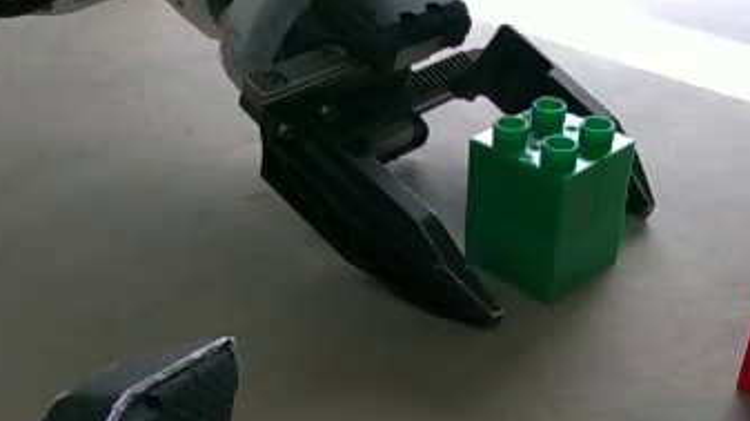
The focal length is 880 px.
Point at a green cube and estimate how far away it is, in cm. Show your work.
Pixel: (550, 170)
Endpoints: (531, 295), (559, 101)
Apparent span = √((559 - 531)² + (295 - 101)²) = 196 px
Physical span ≈ 5.1 cm
Distance = focal length × physical span / apparent span = 880 × 5.1 / 196 = 22.9 cm
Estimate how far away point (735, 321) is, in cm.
22.3
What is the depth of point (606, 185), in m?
0.232
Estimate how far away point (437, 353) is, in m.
0.212
